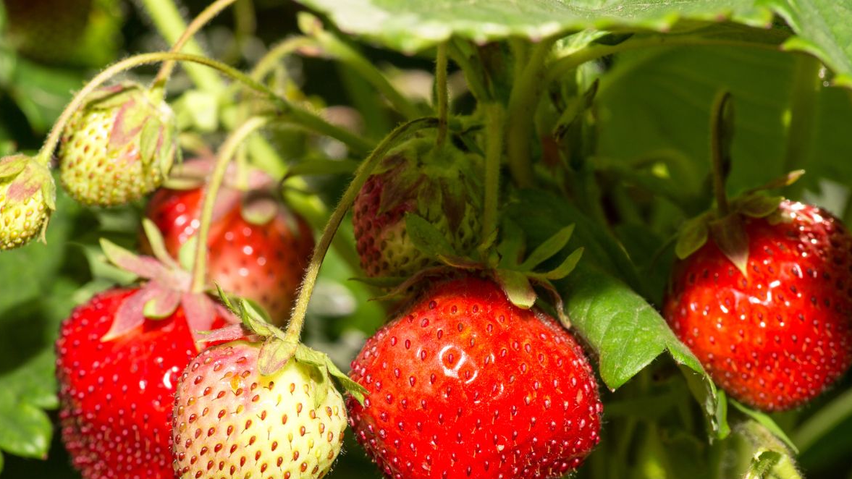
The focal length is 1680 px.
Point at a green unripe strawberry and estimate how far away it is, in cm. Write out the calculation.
Location: (252, 431)
Opposite edges: (174, 468), (340, 394)
Size in pixels = √((340 − 174)² + (468 − 394)²) = 182 px
True size ≈ 2.5 cm
Depth = focal length × true size ÷ size in pixels = 1680 × 2.5 ÷ 182 = 23.1 cm
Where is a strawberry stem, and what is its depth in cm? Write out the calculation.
Location: (336, 219)
Opposite edges: (286, 333), (413, 119)
Size in pixels = √((413 − 286)² + (333 − 119)²) = 249 px
True size ≈ 3.5 cm
Depth = focal length × true size ÷ size in pixels = 1680 × 3.5 ÷ 249 = 23.6 cm
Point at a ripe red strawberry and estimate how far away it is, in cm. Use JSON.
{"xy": [473, 415], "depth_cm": 23.7}
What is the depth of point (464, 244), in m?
0.25
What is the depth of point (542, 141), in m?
0.26
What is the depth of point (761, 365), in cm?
25.3
